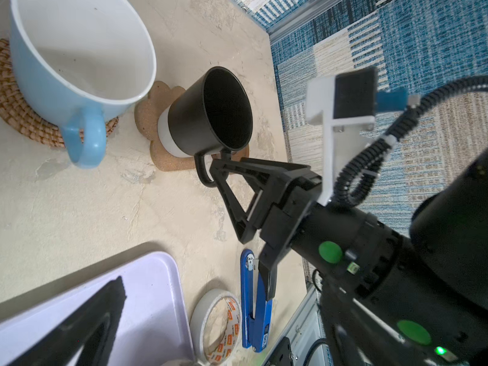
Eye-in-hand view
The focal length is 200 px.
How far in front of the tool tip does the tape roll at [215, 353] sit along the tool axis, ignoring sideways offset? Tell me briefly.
Estimated 100mm.
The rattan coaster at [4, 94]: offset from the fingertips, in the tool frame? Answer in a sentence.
The fingertips will meet the rattan coaster at [4, 94] after a gripper-frame move of 183mm left, 68mm up and 126mm forward.
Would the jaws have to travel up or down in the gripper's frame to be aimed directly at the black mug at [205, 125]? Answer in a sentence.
To aim directly at the black mug at [205, 125], the end effector must shift, in its own frame, up.
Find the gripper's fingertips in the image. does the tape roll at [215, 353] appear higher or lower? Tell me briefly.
The tape roll at [215, 353] is lower in the image.
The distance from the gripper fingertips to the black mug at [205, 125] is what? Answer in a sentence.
That's about 151mm.
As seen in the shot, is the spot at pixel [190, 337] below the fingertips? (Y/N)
Y.
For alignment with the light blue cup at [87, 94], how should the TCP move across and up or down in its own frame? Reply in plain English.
Needs 81mm left and 74mm up to point at the light blue cup at [87, 94].
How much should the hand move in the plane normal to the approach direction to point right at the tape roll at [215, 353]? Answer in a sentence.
In gripper coordinates, pointing the fingers straight at the tape roll at [215, 353] calls for a shift of 6mm left and 269mm down.
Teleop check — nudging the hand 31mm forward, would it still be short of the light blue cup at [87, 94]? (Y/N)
Y
